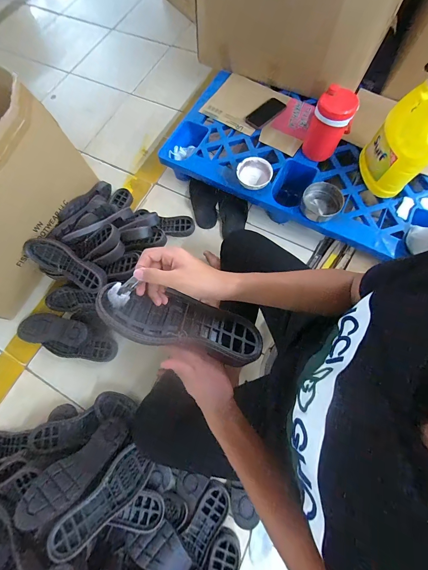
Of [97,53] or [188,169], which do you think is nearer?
[188,169]

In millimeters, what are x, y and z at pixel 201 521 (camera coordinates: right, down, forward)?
(-38, 582, 794)

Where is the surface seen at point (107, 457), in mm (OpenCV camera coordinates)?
(-277, 423, 753)

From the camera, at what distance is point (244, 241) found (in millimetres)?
782

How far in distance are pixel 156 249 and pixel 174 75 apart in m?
1.273

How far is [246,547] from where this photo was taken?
797mm

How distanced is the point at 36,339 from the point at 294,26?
1588 mm

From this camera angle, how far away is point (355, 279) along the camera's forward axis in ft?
1.387

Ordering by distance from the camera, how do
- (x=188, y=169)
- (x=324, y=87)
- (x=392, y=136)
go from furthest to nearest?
(x=324, y=87), (x=188, y=169), (x=392, y=136)

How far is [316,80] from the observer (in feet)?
4.472

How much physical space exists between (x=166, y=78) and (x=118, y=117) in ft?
1.037

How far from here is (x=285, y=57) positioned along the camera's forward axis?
48.41 inches

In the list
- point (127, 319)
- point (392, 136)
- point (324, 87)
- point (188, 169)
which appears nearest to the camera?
point (127, 319)

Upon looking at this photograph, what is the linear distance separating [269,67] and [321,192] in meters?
0.948

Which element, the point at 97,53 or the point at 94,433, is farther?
the point at 97,53

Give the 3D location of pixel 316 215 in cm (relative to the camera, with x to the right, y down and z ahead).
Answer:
(30.9, -22.5, 81.9)

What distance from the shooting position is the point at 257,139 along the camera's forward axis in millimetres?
978

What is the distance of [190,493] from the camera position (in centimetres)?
79.8

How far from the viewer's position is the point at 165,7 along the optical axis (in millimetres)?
1367

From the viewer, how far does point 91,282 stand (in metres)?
0.791

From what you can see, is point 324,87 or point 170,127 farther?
point 324,87

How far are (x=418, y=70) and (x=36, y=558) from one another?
5.460ft

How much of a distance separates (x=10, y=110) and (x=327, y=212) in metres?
0.918
